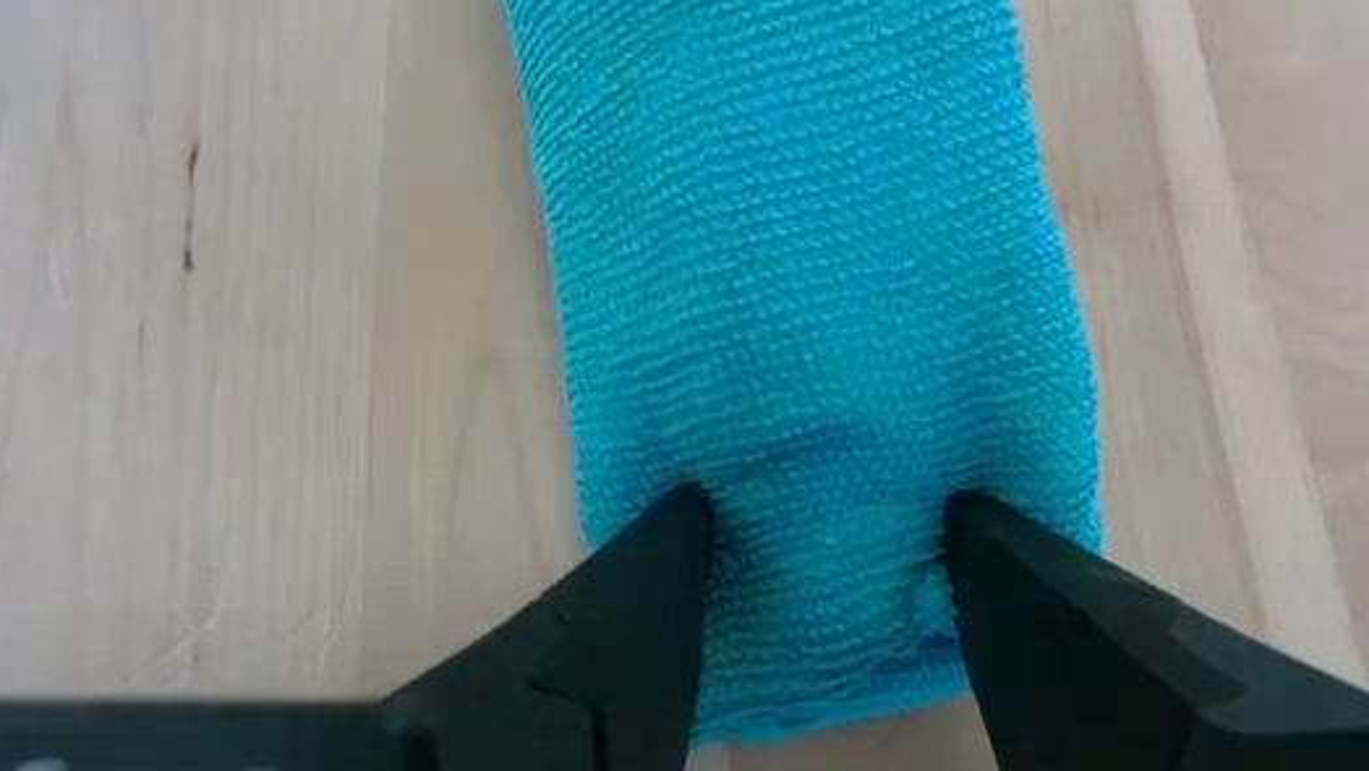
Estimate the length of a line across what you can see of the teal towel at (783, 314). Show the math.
Real size ≈ 6.8 cm
Opposite edges: (566, 348), (1069, 270)
Size in the image = sqrt((1069 - 566)^2 + (348 - 270)^2) = 509 px
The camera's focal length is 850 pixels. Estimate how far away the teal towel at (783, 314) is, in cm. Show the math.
Depth = focal length * real size / size in the image = 850 * 6.8 / 509 = 11.4 cm
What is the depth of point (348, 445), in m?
0.12
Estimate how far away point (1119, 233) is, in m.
0.14
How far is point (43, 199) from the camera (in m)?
0.12
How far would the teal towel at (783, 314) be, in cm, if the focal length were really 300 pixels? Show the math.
Depth = focal length * real size / size in the image = 300 * 6.8 / 509 = 4.0 cm
